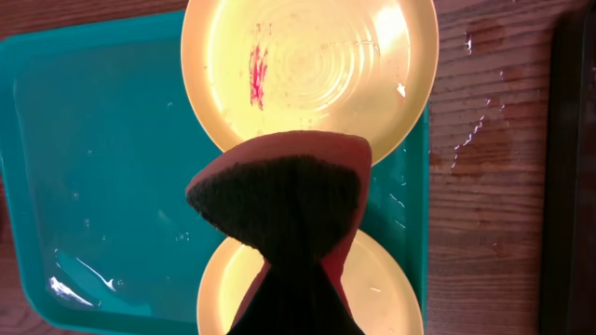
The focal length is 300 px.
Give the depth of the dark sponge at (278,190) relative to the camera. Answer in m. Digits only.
0.082
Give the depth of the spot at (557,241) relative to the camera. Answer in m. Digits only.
0.217
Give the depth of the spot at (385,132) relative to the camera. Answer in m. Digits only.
0.226
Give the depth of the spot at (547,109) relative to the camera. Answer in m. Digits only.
0.213
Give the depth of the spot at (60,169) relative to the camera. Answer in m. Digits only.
0.313
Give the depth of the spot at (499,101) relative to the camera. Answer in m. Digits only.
0.219
